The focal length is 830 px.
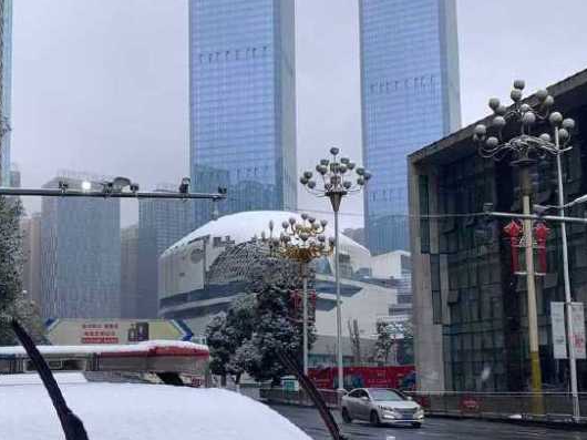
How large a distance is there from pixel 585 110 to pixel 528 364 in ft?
42.7

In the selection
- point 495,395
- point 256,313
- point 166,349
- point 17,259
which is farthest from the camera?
point 256,313

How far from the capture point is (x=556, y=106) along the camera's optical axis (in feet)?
143

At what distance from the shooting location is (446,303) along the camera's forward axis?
51331mm

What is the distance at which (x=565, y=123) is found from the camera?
108ft

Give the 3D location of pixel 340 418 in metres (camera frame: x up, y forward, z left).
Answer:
(-8.77, 36.70, -2.08)

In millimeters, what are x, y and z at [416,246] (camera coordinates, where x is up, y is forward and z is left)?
(-1716, 52781, -7543)

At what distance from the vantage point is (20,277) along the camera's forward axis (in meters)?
27.5

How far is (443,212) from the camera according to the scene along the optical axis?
53568mm

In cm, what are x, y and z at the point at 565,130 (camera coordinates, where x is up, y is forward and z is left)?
(335, 3377, -1031)

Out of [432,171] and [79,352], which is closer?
[79,352]

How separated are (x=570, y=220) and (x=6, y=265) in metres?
16.5

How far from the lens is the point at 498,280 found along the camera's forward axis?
47708 mm

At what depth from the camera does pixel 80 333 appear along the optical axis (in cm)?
1879

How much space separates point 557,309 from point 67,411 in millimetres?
32622

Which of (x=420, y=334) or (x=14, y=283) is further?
(x=420, y=334)

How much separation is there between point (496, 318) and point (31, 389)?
46.2 m

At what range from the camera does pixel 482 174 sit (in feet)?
165

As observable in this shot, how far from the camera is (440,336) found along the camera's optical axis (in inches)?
2023

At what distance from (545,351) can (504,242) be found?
21.7 feet

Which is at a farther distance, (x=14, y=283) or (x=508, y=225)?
(x=508, y=225)

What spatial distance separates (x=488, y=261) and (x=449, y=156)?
7383 mm

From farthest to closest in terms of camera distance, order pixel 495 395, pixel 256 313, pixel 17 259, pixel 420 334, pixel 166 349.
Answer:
pixel 256 313 > pixel 420 334 > pixel 495 395 > pixel 17 259 > pixel 166 349
